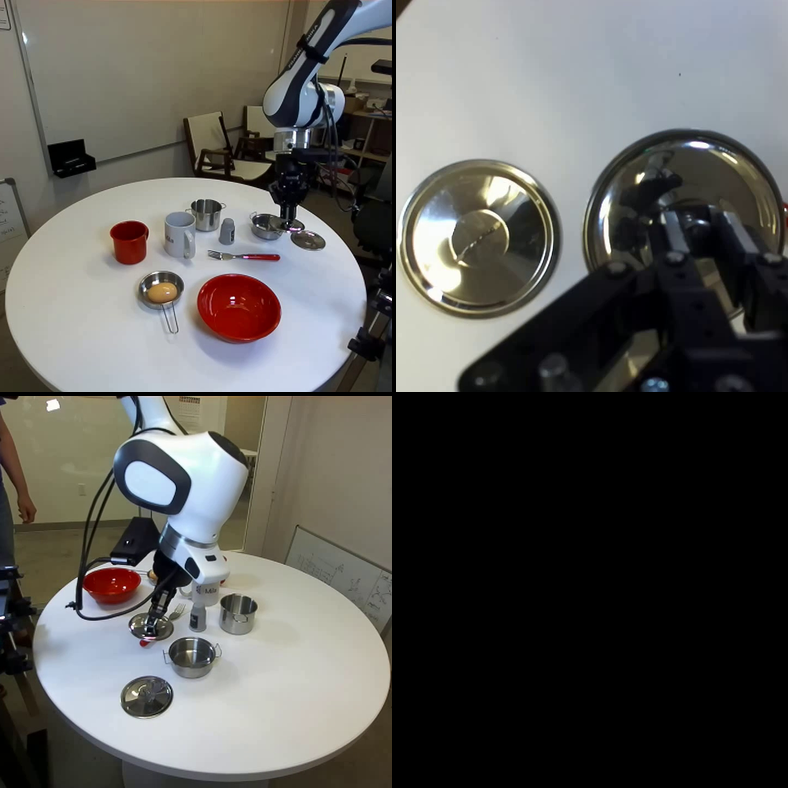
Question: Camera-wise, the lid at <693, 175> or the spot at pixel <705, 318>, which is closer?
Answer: The spot at pixel <705, 318>

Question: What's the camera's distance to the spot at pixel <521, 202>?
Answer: 268 mm

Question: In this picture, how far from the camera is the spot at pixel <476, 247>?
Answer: 268 mm

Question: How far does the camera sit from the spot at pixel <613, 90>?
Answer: 270 mm

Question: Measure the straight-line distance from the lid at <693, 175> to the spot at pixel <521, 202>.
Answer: 129 mm

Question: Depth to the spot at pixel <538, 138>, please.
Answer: 270 mm

